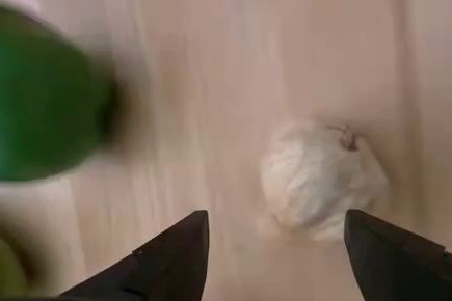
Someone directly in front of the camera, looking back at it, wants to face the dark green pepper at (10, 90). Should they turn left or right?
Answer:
Right.
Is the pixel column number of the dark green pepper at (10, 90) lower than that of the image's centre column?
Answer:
Yes.
